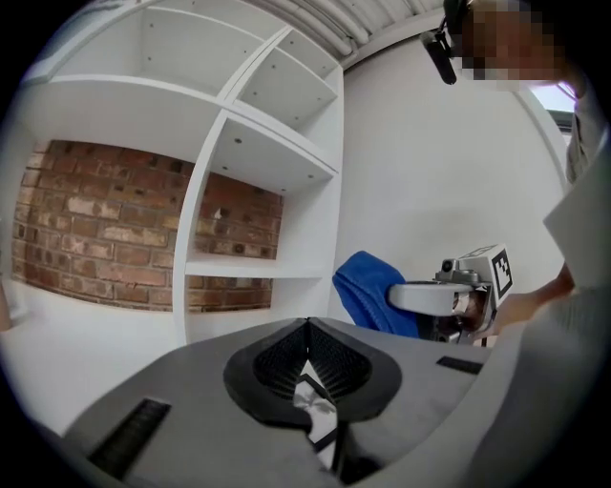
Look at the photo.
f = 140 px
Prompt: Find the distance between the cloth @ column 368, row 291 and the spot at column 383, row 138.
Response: around 79.8 cm

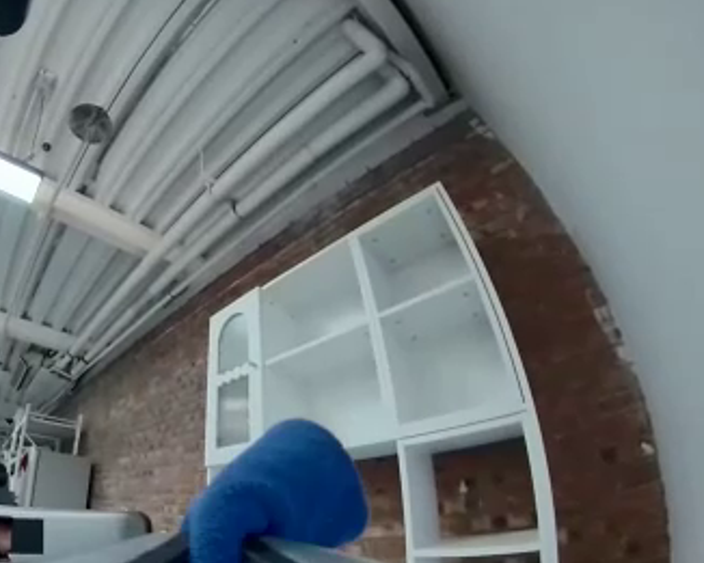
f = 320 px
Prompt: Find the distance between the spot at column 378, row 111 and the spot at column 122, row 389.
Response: around 286.0 cm

